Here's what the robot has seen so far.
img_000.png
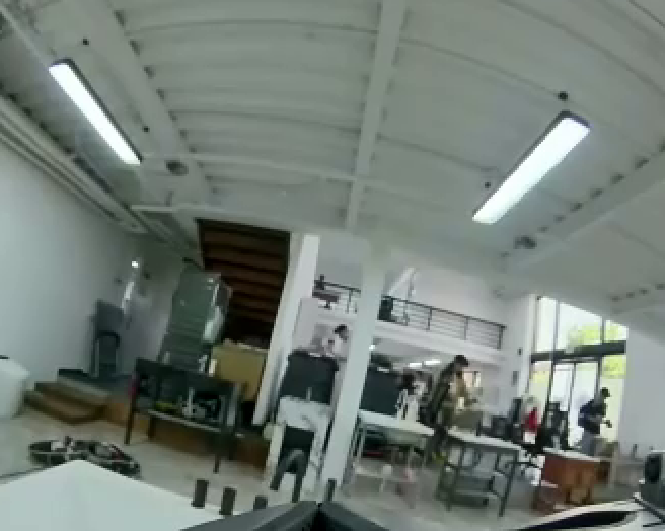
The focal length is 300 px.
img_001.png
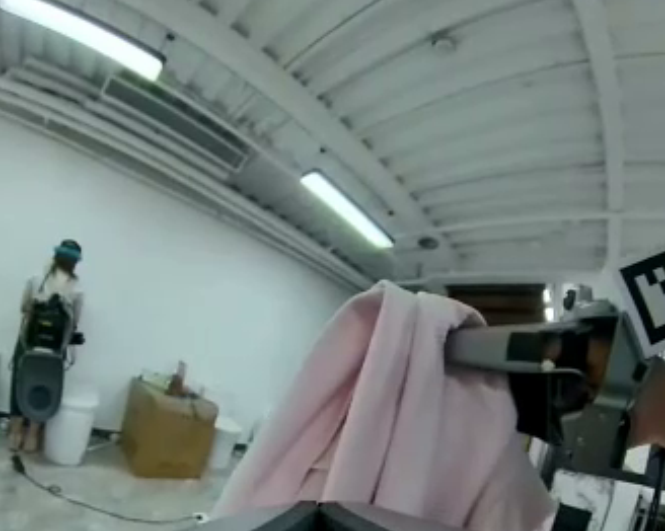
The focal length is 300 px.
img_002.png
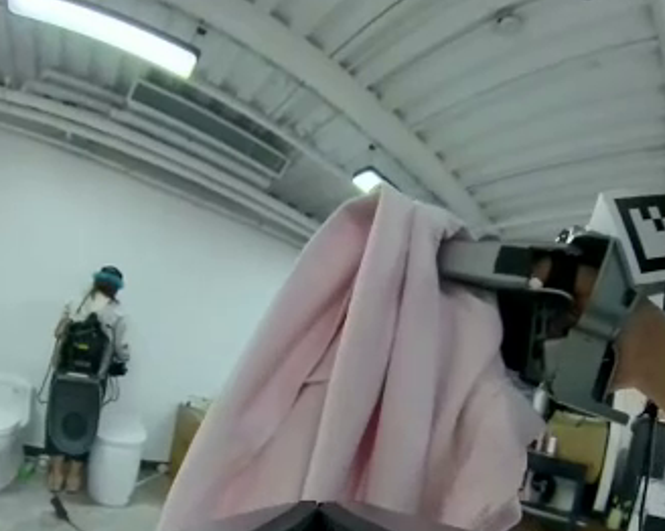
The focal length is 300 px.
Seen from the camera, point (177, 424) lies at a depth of 2.16 m.
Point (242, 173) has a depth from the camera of 2.58 m.
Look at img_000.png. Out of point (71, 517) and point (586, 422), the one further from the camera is point (586, 422).
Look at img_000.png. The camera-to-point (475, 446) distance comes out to 2.64 m.
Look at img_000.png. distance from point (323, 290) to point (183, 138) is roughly 3.69 m
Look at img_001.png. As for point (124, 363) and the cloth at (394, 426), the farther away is point (124, 363).
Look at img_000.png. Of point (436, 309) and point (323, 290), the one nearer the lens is point (323, 290).
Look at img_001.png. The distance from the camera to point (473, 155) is 2.30 m.
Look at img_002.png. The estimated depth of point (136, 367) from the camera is 2.16 m.
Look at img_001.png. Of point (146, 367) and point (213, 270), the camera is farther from point (213, 270).
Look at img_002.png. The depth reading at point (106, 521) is 1.08 m.
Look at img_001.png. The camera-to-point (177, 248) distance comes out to 2.96 m.
